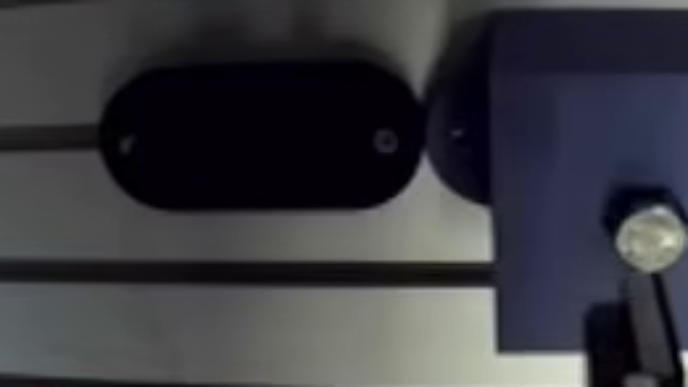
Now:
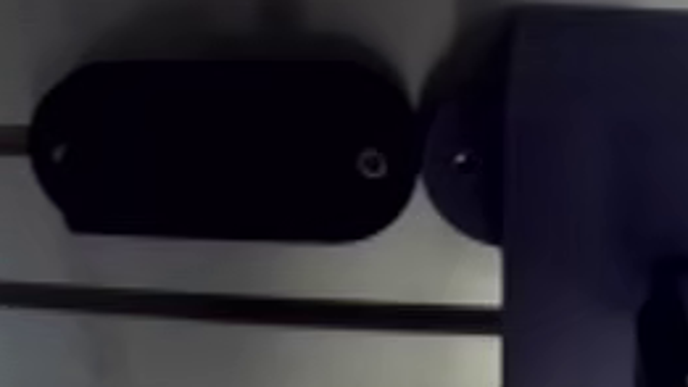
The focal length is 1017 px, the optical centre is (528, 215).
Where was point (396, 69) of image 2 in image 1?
[402, 66]
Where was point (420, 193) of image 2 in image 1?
[425, 164]
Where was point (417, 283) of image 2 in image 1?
[424, 243]
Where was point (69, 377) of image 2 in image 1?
[127, 343]
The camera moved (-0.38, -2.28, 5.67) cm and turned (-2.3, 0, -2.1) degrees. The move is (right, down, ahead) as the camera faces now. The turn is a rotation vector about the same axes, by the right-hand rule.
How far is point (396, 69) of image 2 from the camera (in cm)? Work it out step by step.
In image 1: (402, 66)
Lens distortion: small
Corrected for the turn = (402, 66) rotated by (2.3, 0, 2.1) degrees = (407, 19)
Disparity in y = 19 − 69 = -50 px
Pixels from centre = 19 − 215 = -196 px
Depth = (focal length × move down − pixels from centre × move ahead) ÷ disparity = (1017 × (-2.28) − (-196) × 5.67) ÷ (-50) = (-2318.76 − (-1111.32)) ÷ (-50) = -1207.44 ÷ (-50) = 24.1 cm
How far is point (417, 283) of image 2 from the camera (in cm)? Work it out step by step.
In image 1: (424, 243)
Lens distortion: small
Corrected for the turn = (424, 243) rotated by (2.3, 0, 2.1) degrees = (424, 198)
Disparity in y = 198 − 283 = -85 px
Pixels from centre = 198 − 215 = -17 px
Depth = (focal length × move down − pixels from centre × move ahead) ÷ disparity = (1017 × (-2.28) − (-17) × 5.67) ÷ (-85) = (-2318.76 − (-96.39)) ÷ (-85) = -2222.37 ÷ (-85) = 26.1 cm
